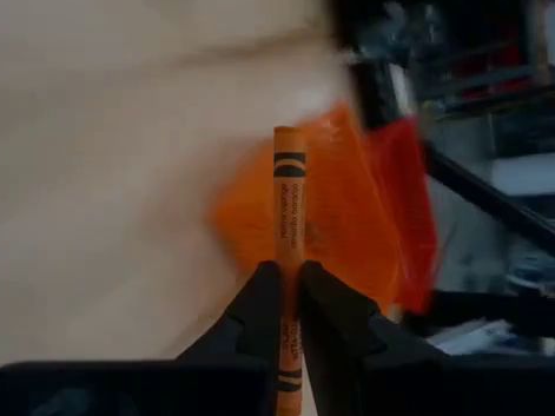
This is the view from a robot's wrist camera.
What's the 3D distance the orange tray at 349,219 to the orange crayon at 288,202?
about 8.8 inches
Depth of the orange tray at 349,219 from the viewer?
about 12.3 inches
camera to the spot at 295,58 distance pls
about 11.8 inches
